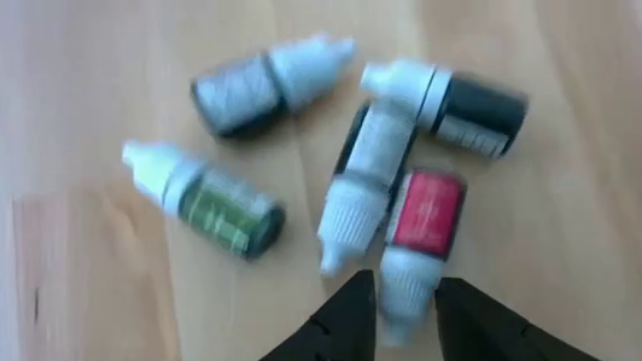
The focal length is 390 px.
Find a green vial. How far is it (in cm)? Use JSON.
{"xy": [233, 213], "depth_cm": 10.1}
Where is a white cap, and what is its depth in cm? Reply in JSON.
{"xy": [311, 60], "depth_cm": 11.1}
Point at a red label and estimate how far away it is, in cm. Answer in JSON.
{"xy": [432, 201], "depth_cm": 10.3}
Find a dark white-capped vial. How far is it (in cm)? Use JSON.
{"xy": [472, 112], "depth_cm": 11.0}
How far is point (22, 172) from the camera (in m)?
0.118
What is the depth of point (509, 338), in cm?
6.9
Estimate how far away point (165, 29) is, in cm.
12.8
